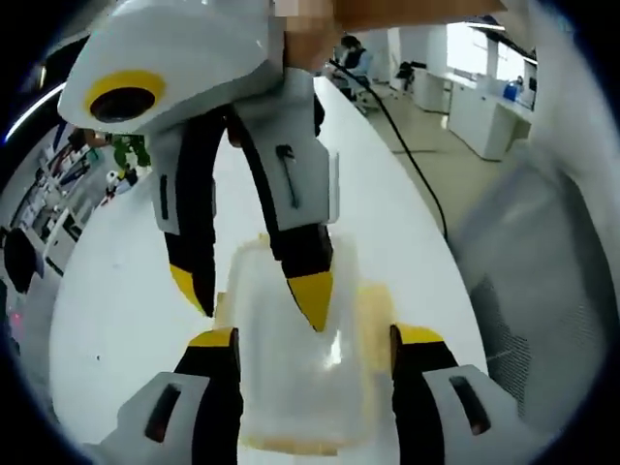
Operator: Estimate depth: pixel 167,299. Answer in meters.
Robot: 0.229 m
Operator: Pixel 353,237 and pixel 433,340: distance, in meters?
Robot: 0.191 m
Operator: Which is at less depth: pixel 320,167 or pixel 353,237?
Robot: pixel 320,167
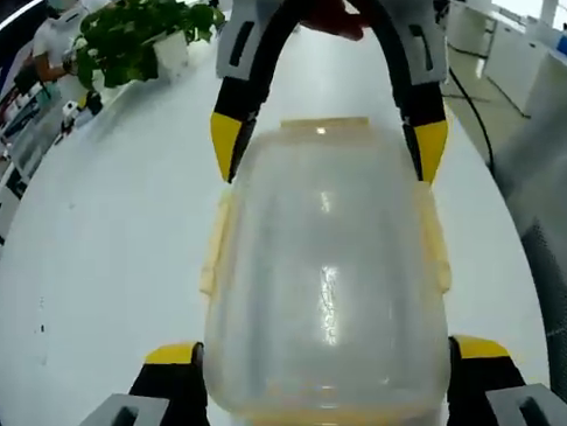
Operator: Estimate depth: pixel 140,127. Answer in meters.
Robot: 0.382 m
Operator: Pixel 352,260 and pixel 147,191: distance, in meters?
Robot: 0.251 m
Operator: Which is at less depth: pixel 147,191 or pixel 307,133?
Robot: pixel 307,133
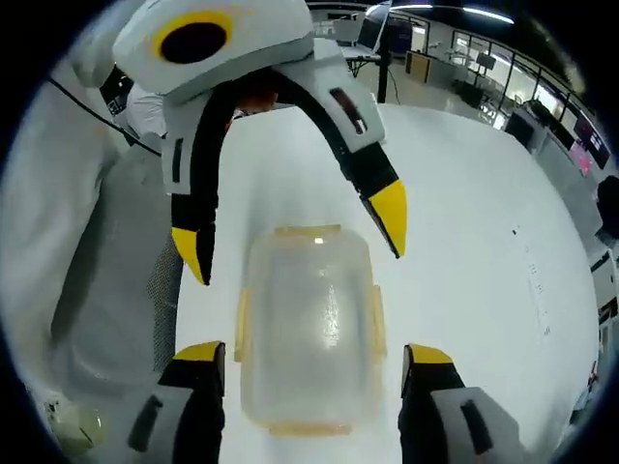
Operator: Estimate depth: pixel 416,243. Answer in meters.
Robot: 0.255 m
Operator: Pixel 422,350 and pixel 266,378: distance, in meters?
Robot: 0.175 m
